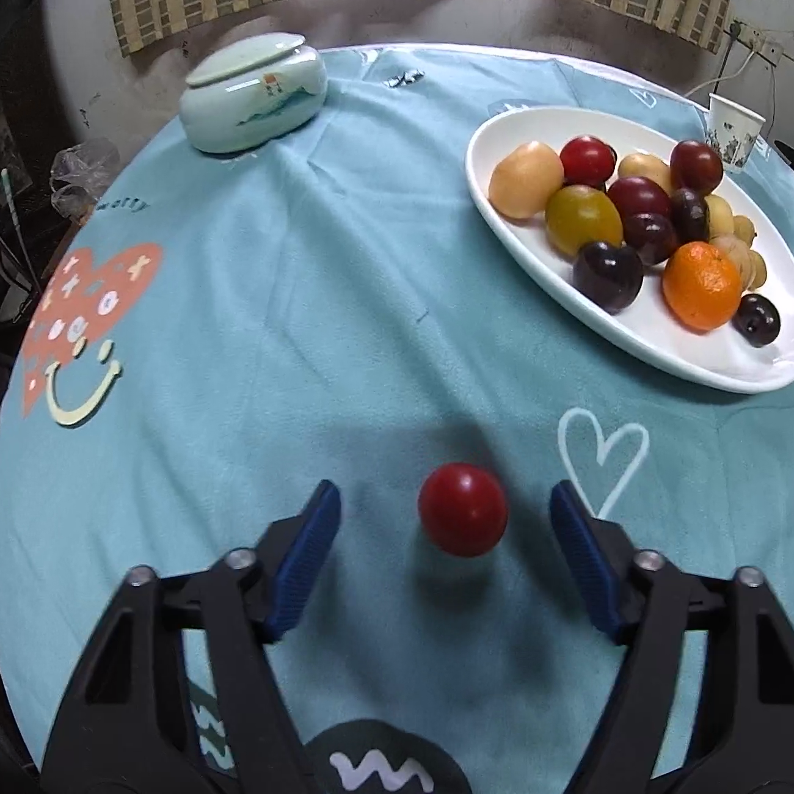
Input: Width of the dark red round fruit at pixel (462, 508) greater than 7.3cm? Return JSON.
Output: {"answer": false}
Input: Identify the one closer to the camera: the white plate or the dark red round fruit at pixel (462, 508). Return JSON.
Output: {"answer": "dark red round fruit"}
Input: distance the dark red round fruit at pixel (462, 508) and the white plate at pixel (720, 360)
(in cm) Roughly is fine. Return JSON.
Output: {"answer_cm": 16}
